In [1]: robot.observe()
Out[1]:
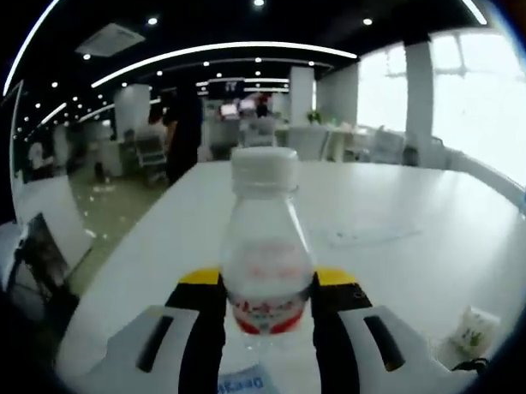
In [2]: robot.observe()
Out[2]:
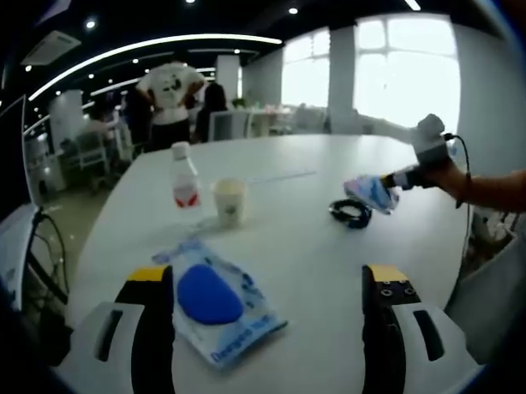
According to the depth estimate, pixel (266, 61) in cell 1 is 4.1 meters from the camera.
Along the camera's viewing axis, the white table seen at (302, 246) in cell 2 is 0.3 meters out.
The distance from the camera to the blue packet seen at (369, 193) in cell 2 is 0.3 meters.
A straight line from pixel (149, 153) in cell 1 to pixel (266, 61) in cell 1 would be 4.1 meters long.
